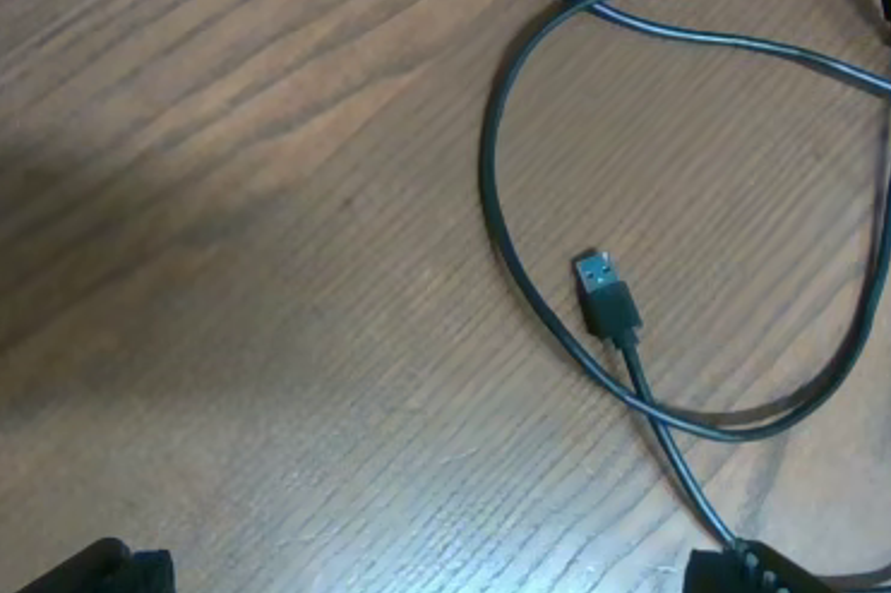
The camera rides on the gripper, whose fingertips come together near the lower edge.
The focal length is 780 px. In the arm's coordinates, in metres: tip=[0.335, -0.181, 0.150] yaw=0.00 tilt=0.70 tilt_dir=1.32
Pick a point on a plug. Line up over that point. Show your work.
Plug: pixel (606, 291)
Where the gripper would land: (327, 522)
Gap right in the picture ≈ 0.092 m
Gap up in the picture ≈ 0.077 m
Picture right, in the arm's axes = (cos(yaw), sin(yaw)) = (cos(0.00), sin(0.00)) = (1.000, 0.000)
Picture up, in the arm's axes = (-sin(yaw), cos(yaw)) = (0.000, 1.000)
Move = gap right × picture right + gap up × picture up = 0.092 × (1.000, 0.000) + 0.077 × (0.000, 1.000) = (0.092, 0.077) m
Goal = tip + move = (0.335, -0.181) + (0.092, 0.077) = (0.427, -0.104) m
Length of the move = √(0.092² + 0.077²) = 0.120 m
Lined up before moving (within 0.02 m)? 0.120 ≥ 0.02, so no
